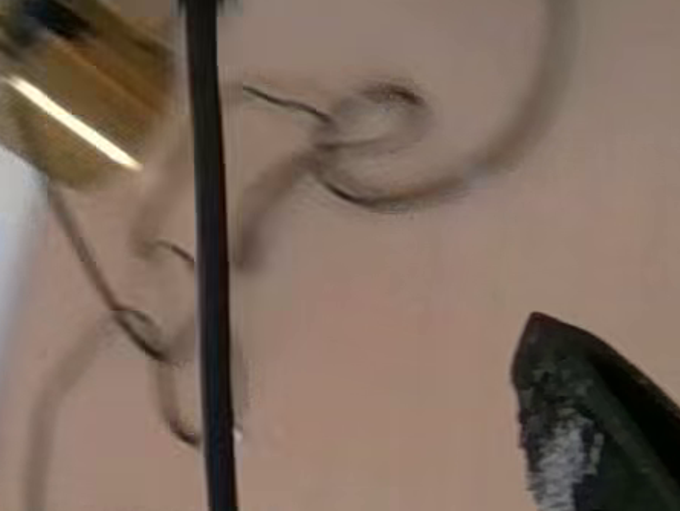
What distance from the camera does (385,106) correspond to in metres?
0.54

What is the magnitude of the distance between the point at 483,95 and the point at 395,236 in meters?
0.08

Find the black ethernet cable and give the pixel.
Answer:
[216, 465]

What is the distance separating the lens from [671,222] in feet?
1.44

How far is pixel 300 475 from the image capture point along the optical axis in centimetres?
46.3

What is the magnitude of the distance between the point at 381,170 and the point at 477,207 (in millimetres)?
61

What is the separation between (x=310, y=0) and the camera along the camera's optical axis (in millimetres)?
613

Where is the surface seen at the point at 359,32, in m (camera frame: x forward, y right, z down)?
(0.577, 0.007, -0.120)

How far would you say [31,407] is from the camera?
22.87 inches

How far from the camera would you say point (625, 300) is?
1.409 ft

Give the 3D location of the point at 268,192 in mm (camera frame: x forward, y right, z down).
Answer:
(558, -41, -35)

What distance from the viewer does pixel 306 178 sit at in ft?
1.80

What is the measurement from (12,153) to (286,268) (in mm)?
220

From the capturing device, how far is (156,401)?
0.53 metres

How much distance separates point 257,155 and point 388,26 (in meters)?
0.10

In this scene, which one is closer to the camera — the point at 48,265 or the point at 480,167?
the point at 480,167
